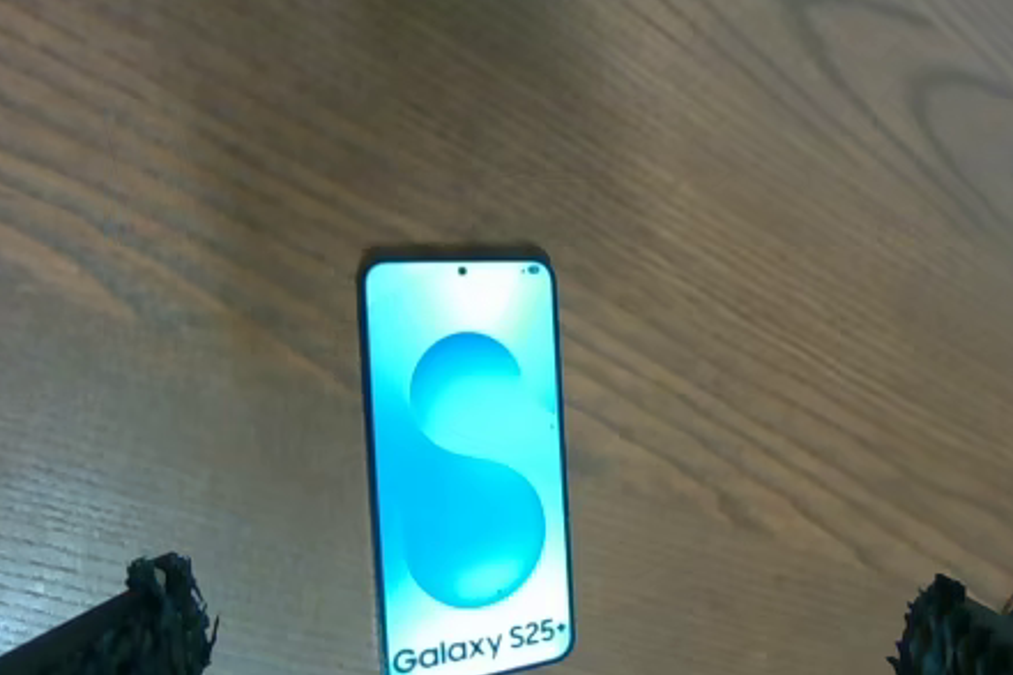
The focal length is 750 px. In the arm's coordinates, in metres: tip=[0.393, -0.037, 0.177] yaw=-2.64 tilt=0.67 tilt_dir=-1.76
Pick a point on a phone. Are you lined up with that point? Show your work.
Phone: pixel (461, 335)
Where the gripper would land, going straight down: (310, 482)
Error right in the image ≈ 0.051 m
Error up in the image ≈ 0.053 m
Image right, in the arm's axes = (cos(yaw), sin(yaw)) = (cos(-2.64), sin(-2.64)) = (-0.877, -0.481)
Image up, in the arm's axes = (-sin(yaw), cos(yaw)) = (0.481, -0.877)
Move = error right * image right + error up * image up = 0.051 * (-0.877, -0.481) + 0.053 * (0.481, -0.877) = (-0.019, -0.071) m
Goal = tip + move = (0.393, -0.037) + (-0.019, -0.071) = (0.374, -0.108) m
Length of the move = sqrt((-0.019)^2 + (-0.071)^2) = 0.073 m
Lined up (within 0.02 m)? 0.073 >= 0.02, so no
